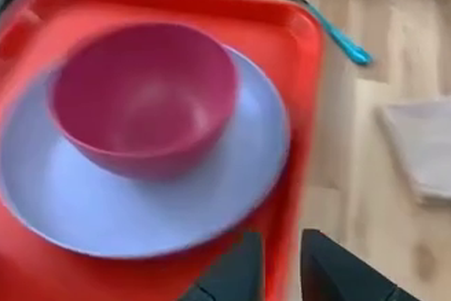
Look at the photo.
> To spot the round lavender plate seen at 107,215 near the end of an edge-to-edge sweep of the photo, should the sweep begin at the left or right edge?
right
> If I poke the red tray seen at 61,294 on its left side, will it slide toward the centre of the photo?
yes
